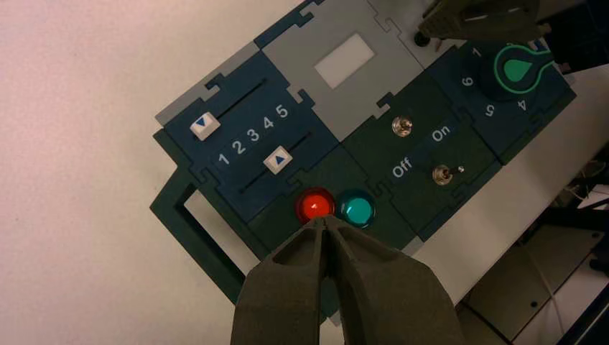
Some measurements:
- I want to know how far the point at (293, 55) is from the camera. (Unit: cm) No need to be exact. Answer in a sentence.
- Along the camera's viewing axis, the point at (293, 55) is 25 centimeters out.
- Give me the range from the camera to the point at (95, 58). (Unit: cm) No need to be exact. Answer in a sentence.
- The point at (95, 58) has a depth from the camera of 32 centimeters.
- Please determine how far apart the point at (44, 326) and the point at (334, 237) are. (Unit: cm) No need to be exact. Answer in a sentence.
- A string stretched from the point at (44, 326) to the point at (334, 237) would measure 35 centimeters.
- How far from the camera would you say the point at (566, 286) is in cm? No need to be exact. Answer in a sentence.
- The camera is separated from the point at (566, 286) by 54 centimeters.
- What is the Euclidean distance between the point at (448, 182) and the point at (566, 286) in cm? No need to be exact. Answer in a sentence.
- The segment joining the point at (448, 182) and the point at (566, 286) has a length of 47 centimeters.
